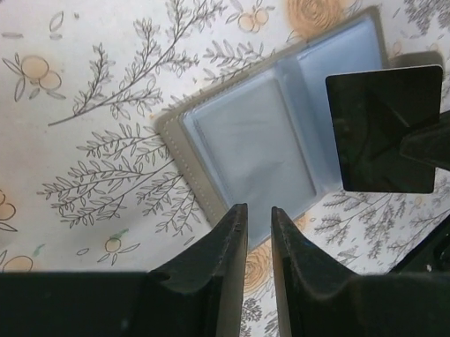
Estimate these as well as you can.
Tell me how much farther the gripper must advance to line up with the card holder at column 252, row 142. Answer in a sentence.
The axial distance from the jaws to the card holder at column 252, row 142 is 67 millimeters.
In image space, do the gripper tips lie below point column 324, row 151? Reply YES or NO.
YES.
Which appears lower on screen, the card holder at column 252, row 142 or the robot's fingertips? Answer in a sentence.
The robot's fingertips are lower in the camera image.
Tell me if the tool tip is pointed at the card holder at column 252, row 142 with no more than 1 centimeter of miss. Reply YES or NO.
NO
